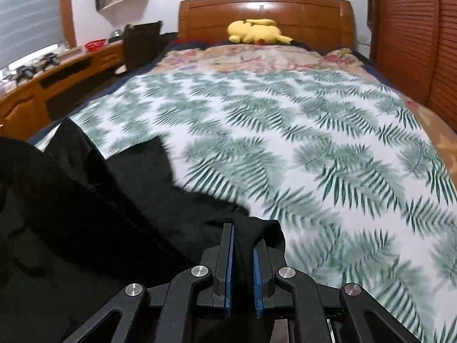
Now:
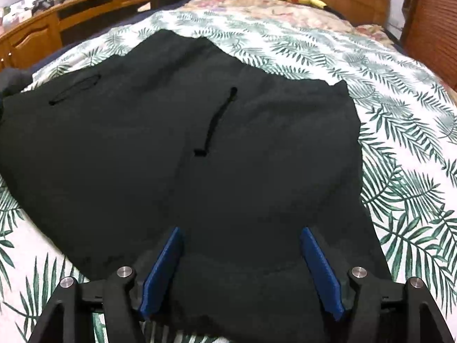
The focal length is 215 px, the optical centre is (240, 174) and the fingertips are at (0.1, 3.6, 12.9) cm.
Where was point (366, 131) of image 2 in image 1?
[310, 203]
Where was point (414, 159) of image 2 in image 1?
[366, 218]
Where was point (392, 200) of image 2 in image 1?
[328, 278]
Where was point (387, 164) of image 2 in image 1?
[328, 237]
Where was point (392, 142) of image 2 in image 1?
[341, 205]
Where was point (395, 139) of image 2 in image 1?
[344, 200]
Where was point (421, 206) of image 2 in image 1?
[365, 271]
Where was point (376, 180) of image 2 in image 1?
[312, 257]
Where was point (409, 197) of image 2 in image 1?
[350, 267]
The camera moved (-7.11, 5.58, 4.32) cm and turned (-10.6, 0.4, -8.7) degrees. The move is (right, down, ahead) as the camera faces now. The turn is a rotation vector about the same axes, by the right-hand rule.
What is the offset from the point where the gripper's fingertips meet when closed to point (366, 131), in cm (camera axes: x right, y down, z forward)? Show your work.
Same point in image 1: (310, 203)
Lens distortion: too large to triangulate
Depth by eye ≈ 23.6 cm
Right of the camera ≈ 16.1 cm
Down from the camera ≈ -5.5 cm
From the fingertips = (right, down, depth) - fingertips = (16.1, -5.5, 23.6) - (0.1, 3.6, 12.9) = (16.0, -9.1, 10.7) cm
Between the fingers? no
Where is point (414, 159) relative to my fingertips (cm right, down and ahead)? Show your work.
Same point in image 1: (366, 218)
Lens distortion: too large to triangulate
Depth by eye ≈ 21.3 cm
Right of the camera ≈ 22.9 cm
Down from the camera ≈ -2.0 cm
From the fingertips = (right, down, depth) - fingertips = (22.9, -2.0, 21.3) - (0.1, 3.6, 12.9) = (22.8, -5.6, 8.4) cm
Between the fingers? no
